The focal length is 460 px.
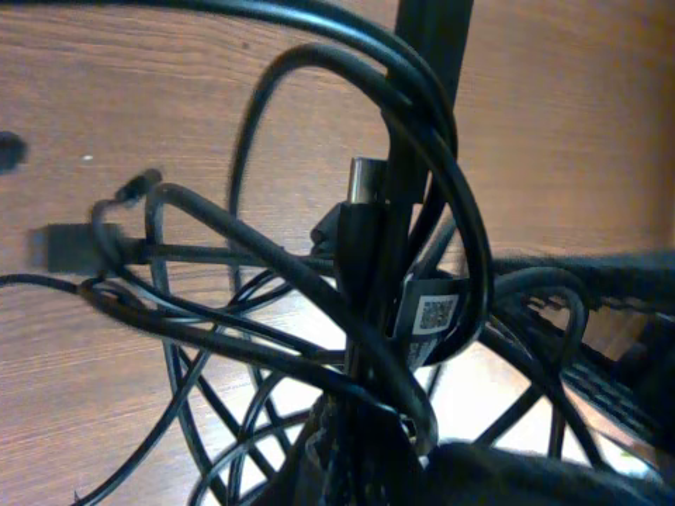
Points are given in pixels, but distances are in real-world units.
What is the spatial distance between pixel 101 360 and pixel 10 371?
1.95 inches

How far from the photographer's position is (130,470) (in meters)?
0.33

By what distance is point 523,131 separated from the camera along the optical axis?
0.52 m

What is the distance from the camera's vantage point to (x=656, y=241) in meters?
0.73

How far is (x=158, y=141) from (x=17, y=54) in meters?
0.09

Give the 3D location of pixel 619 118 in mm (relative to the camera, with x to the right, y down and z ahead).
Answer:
(399, -190, 620)

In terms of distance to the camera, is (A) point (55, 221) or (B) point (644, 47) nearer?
(A) point (55, 221)

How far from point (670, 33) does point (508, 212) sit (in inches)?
17.82

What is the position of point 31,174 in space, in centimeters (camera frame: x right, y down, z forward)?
(-18.3, -4.7, 28.2)

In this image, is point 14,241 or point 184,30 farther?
point 184,30

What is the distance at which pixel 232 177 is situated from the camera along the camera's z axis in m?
0.35

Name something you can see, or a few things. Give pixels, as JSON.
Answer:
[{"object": "flat plug", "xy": [61, 246]}, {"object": "small white printed tag", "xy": [432, 312]}]

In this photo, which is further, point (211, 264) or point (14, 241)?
point (211, 264)

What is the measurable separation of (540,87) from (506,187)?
0.13 meters

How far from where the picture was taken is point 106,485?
1.074 ft

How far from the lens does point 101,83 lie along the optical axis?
0.29m

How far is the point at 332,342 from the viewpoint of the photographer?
1.357 ft

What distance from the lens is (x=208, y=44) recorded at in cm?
32.5
